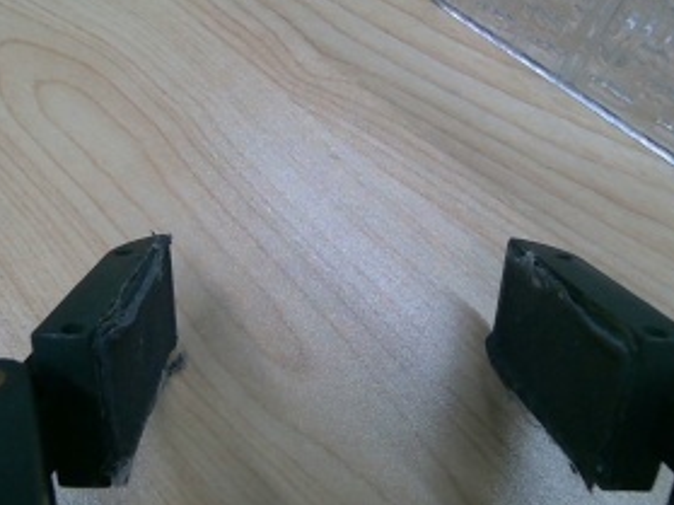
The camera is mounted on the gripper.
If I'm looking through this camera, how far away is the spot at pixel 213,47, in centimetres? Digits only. 14.4
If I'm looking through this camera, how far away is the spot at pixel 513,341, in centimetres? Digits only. 9.1
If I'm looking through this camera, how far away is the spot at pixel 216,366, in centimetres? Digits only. 10.1
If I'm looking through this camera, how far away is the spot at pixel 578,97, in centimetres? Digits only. 14.2
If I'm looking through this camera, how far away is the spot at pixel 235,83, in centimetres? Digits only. 13.8
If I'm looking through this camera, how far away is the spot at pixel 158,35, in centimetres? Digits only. 14.6
